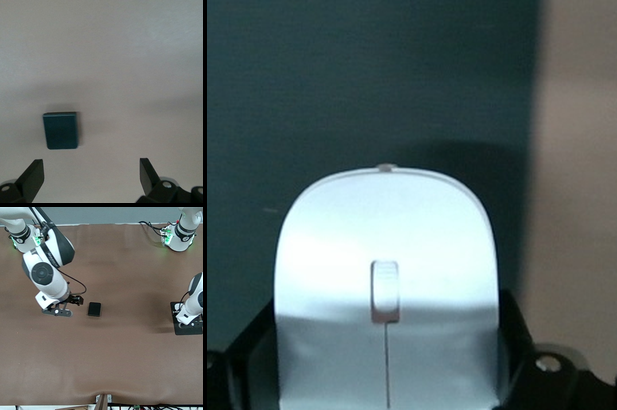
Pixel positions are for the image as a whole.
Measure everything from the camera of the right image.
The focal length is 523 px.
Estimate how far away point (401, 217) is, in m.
0.123
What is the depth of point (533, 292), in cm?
18.3
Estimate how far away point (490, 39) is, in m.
0.160
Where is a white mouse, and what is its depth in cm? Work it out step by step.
Location: (385, 312)
Opposite edges: (276, 308), (498, 308)
Apparent size = 498 − 276 = 222 px
Actual size ≈ 5.4 cm
Depth = focal length × actual size ÷ apparent size = 523 × 5.4 ÷ 222 = 12.7 cm
